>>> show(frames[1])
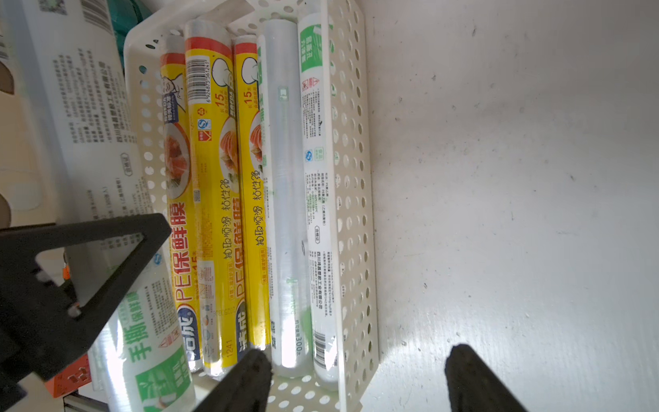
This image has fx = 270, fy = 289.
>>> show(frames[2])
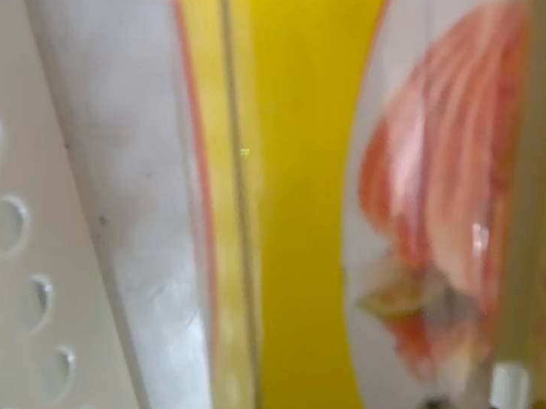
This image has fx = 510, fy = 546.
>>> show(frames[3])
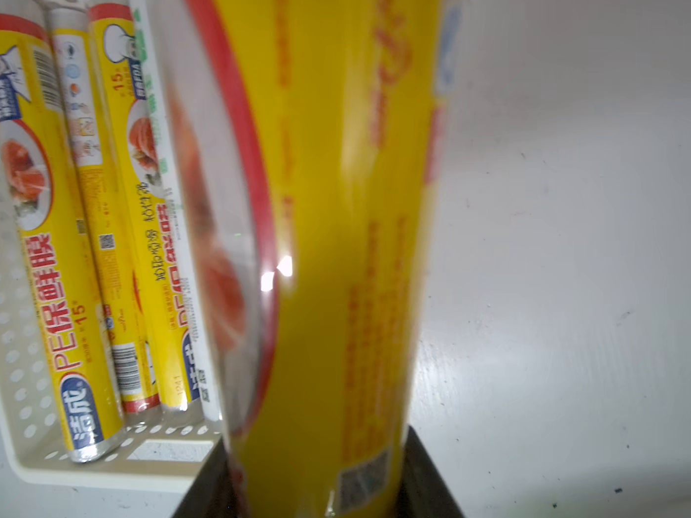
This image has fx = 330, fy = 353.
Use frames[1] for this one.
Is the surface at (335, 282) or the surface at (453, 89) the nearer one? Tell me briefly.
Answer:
That's the surface at (335, 282).
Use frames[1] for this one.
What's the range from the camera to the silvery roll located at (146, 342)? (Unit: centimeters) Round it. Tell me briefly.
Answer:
About 18 cm from the camera.
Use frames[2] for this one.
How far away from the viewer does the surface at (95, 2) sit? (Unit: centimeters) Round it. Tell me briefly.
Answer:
Around 9 cm.
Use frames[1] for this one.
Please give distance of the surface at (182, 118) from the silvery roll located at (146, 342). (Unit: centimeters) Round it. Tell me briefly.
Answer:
roughly 19 cm
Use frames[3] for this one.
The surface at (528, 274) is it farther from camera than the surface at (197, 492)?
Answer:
yes
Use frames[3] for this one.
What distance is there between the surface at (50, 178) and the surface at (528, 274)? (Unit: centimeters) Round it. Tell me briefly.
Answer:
Roughly 34 cm.
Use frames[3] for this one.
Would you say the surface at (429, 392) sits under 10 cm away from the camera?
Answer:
no
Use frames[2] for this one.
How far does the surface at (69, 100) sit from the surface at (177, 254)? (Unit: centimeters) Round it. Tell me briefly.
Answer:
Roughly 4 cm in a straight line.
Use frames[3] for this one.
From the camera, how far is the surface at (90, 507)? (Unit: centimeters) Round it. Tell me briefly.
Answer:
32 cm, roughly.
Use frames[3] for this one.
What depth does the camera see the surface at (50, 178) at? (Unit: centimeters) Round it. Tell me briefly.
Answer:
The surface at (50, 178) sits about 21 cm away.
